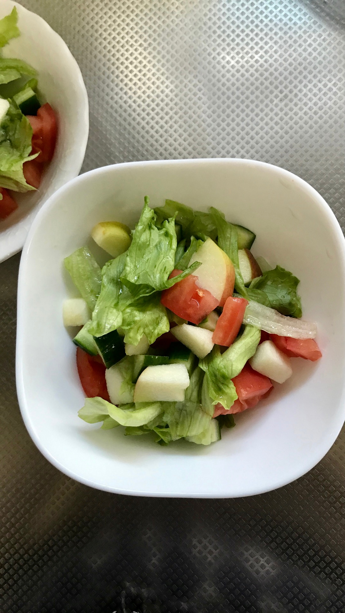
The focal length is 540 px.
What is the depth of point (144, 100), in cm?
33.7
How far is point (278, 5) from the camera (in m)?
0.337
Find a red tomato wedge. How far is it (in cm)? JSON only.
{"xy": [247, 391], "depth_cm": 26.4}
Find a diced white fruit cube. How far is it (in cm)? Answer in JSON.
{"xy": [162, 383], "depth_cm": 25.2}
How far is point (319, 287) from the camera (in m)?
0.266
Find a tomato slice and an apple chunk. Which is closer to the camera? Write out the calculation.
Tomato slice: pixel (43, 133), depth ~ 29.9 cm
Apple chunk: pixel (214, 271), depth ~ 26.3 cm
Compare the depths: 26.3 < 29.9
Closer to the camera: apple chunk
